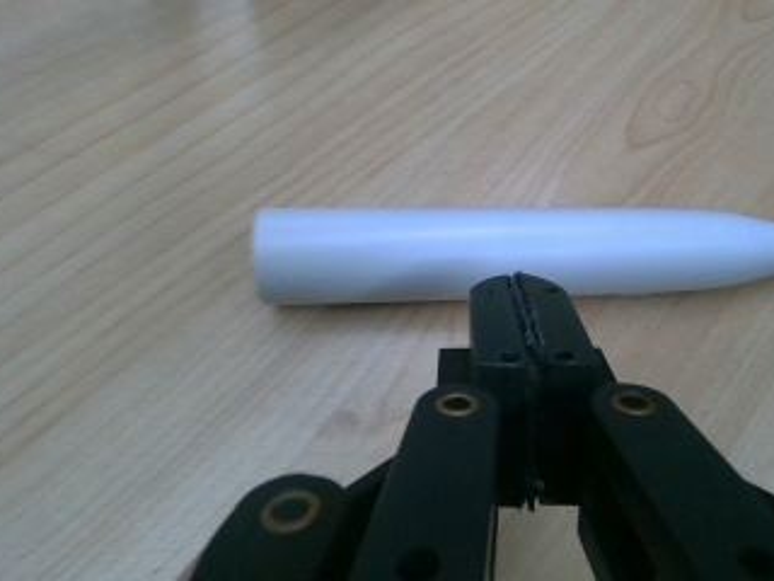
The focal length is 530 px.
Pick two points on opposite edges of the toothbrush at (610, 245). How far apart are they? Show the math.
Real size ≈ 2.5 cm
Edges: (610, 208), (610, 292)
Size in the image = 292 - 208 = 84 px
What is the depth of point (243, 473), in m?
0.126
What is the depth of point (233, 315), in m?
0.142
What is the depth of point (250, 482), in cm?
12.6
